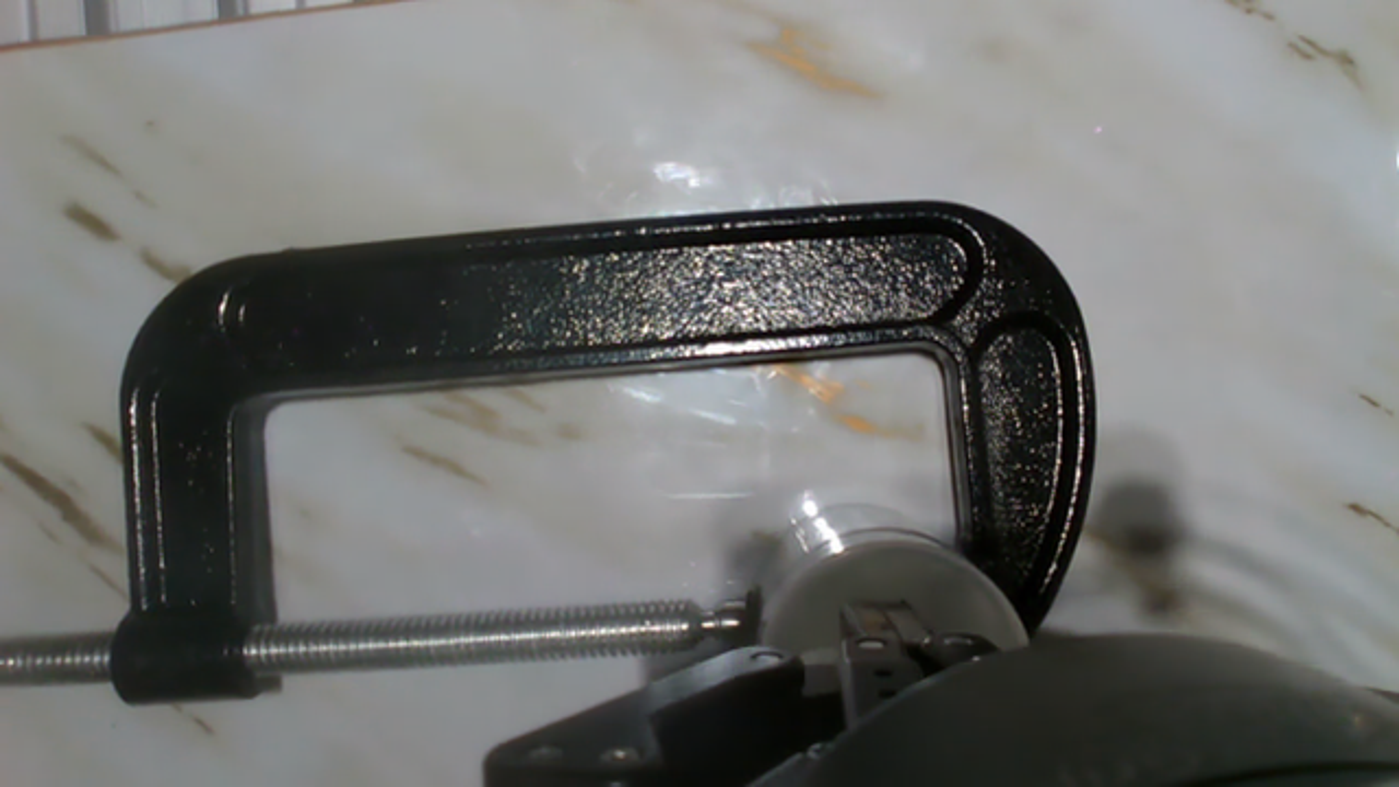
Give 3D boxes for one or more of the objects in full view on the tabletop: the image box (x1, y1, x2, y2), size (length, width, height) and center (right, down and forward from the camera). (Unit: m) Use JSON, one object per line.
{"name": "black metal C-clamp", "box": [109, 203, 1093, 702], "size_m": [0.293, 0.131, 0.026], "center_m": [-0.029, 0.014, 0.304]}

